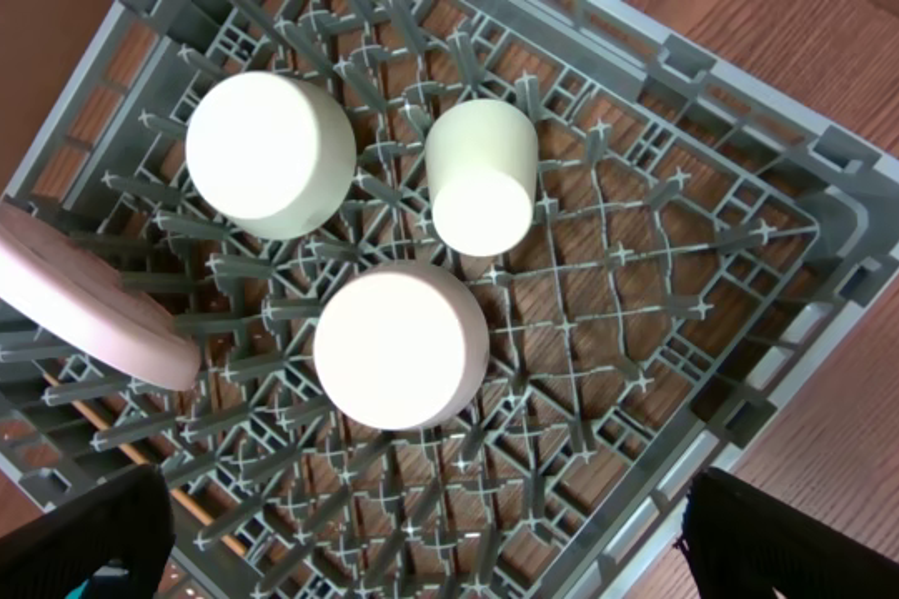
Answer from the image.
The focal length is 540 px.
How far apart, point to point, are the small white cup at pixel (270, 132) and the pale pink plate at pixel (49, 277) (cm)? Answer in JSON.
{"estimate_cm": 15.6}
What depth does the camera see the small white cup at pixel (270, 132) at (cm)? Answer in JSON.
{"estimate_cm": 35.4}
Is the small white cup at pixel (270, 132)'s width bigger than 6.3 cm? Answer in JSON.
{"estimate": true}
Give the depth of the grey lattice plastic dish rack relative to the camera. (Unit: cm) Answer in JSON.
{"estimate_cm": 42.1}
